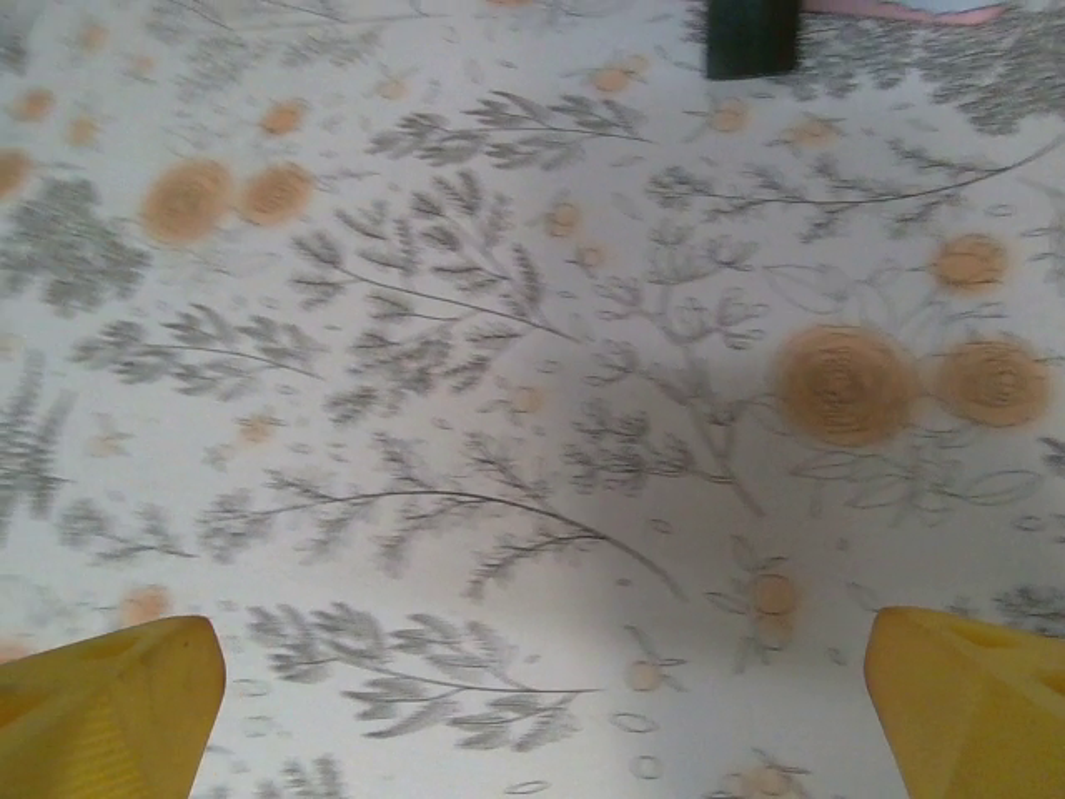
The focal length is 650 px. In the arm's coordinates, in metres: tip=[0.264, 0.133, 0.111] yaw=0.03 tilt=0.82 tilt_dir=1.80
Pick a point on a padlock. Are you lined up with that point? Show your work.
Padlock: pixel (749, 37)
Where the gripper would land if lowered vertically: (614, 643)
Error right in the picture ~ 0.059 m
Error up in the picture ~ 0.192 m
Picture right, in the arm's axes = (cos(yaw), sin(yaw)) = (cos(0.03), sin(0.03)) = (1.000, 0.030)
Picture up, in the arm's axes = (-sin(yaw), cos(yaw)) = (-0.030, 1.000)
Move = error right * picture right + error up * picture up = 0.059 * (1.000, 0.030) + 0.192 * (-0.030, 1.000) = (0.053, 0.194) m
New position = tip + move = (0.264, 0.133) + (0.053, 0.194) = (0.317, 0.327) m
Distance to move = sqrt(0.053**2 + 0.194**2) = 0.201 m
Lined up (within 0.02 m)? 0.201 >= 0.02, so no
